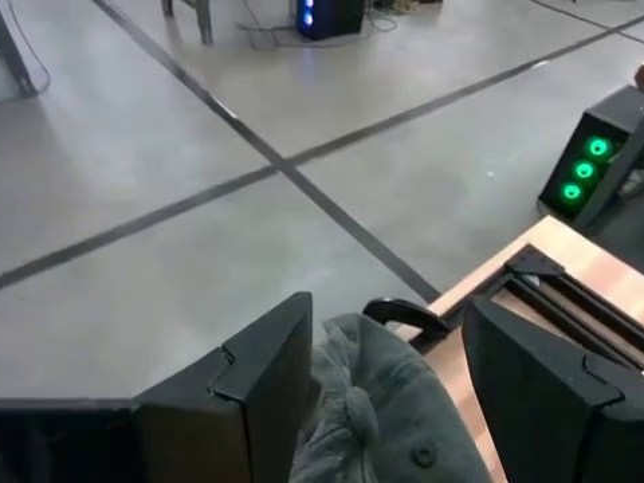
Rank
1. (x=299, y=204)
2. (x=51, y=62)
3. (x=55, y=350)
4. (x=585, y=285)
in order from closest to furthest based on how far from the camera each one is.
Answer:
(x=585, y=285)
(x=55, y=350)
(x=299, y=204)
(x=51, y=62)

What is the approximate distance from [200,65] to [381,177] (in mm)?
1560

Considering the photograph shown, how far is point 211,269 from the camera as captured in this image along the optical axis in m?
1.668

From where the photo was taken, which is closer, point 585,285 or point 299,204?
point 585,285

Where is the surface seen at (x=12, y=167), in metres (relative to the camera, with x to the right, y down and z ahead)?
(-1.382, -0.333, 2.020)

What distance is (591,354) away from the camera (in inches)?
2.74

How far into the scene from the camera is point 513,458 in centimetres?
7.7

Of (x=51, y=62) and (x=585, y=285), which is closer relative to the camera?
(x=585, y=285)

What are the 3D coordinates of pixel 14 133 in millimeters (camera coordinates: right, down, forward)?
(-1499, -527, 2201)

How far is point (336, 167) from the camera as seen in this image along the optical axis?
218.7 centimetres

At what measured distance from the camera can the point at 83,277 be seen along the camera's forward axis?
1.607m

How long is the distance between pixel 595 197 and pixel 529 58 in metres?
2.388

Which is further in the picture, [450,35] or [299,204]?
[450,35]

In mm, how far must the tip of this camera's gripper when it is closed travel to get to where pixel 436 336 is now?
414

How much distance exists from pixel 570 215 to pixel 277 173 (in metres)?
1.386

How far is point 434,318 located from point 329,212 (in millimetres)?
1468

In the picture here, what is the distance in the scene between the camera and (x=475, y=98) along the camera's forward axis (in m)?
2.803

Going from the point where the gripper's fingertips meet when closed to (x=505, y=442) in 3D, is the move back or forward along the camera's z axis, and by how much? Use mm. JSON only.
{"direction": "back", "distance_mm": 28}

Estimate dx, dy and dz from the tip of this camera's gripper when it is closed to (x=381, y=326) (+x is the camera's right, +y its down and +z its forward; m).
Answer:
(0.011, 0.020, 0.094)

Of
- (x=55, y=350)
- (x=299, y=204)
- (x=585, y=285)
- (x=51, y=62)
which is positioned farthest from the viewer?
(x=51, y=62)

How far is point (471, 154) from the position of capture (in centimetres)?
233.1

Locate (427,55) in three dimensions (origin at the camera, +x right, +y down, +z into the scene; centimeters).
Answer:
(79.8, -140.2, 323.3)

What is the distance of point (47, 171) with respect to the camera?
201.6 cm

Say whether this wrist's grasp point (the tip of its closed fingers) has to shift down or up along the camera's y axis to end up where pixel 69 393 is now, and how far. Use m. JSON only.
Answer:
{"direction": "down", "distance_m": 0.425}

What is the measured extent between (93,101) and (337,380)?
2760mm

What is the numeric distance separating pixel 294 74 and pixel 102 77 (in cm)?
115.5

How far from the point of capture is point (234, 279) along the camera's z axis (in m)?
1.637
